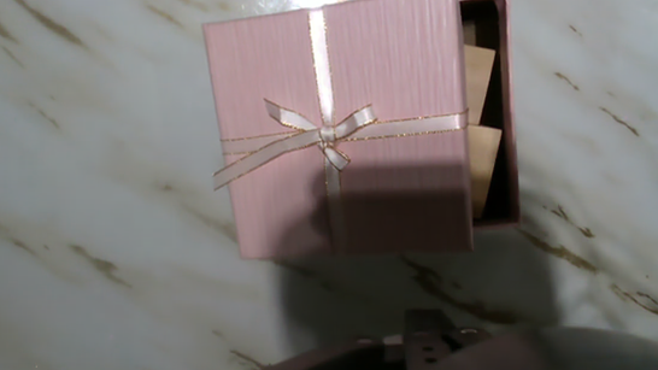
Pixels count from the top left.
Question: Depth comparison between the spot at column 115, row 362 and the spot at column 491, row 137: which is farther?
Answer: The spot at column 115, row 362

Question: Taking depth into account, what's the distance between the spot at column 564, row 147 and the spot at column 359, row 271?
Answer: 18.2 cm

Question: Estimate the distance from the camera to the spot at column 359, row 271.
Answer: 43.0 cm

